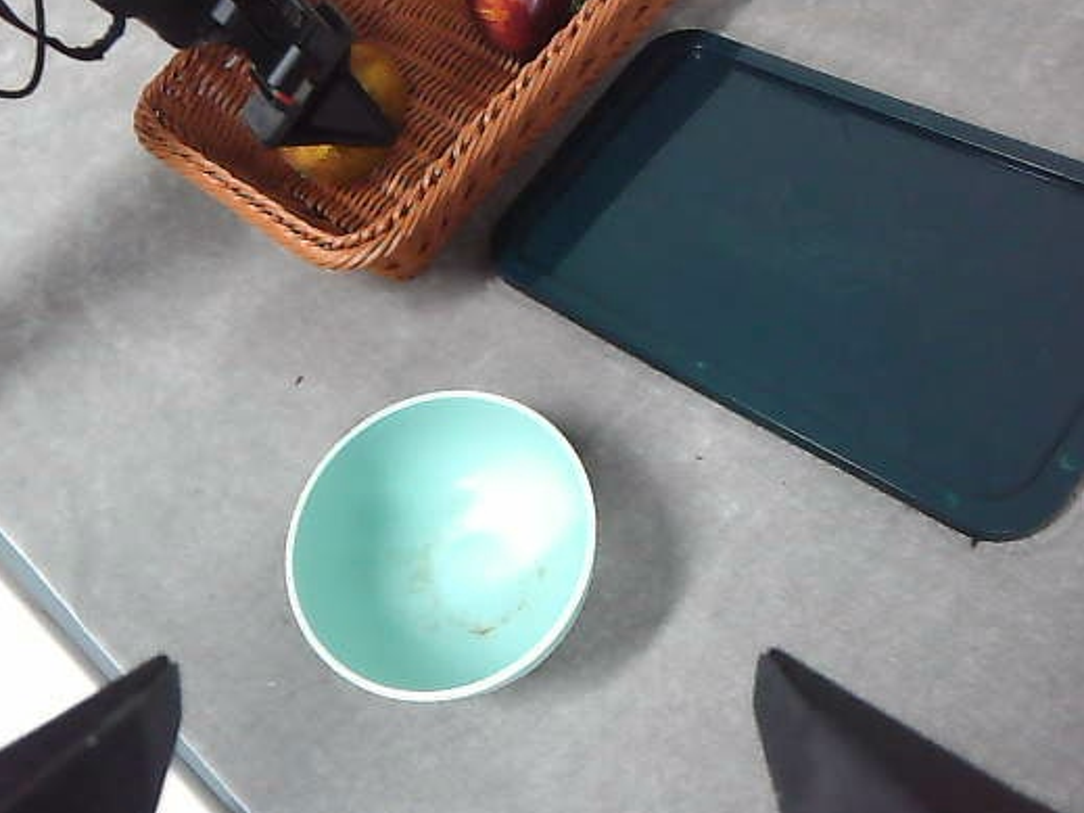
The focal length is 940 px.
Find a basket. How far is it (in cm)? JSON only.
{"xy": [412, 147], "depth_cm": 48.9}
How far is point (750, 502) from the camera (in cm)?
37.3
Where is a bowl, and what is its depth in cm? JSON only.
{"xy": [441, 546], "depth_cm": 40.5}
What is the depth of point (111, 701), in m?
0.106
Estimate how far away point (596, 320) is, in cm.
42.3
